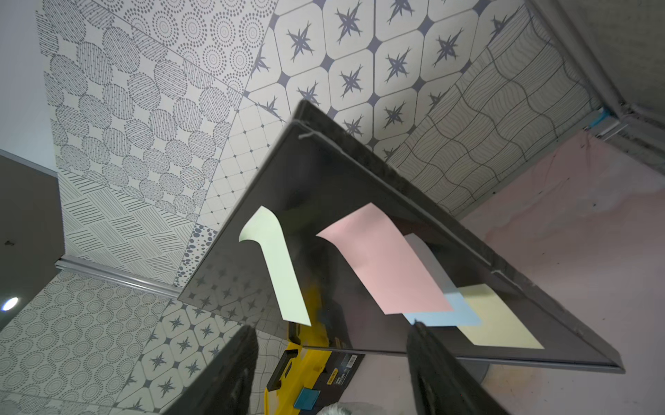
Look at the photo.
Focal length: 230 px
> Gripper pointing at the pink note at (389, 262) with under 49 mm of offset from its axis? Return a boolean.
true
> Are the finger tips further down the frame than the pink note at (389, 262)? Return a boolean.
true
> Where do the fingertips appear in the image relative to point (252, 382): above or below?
above
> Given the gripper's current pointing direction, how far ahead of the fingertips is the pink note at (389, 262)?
1.9 in
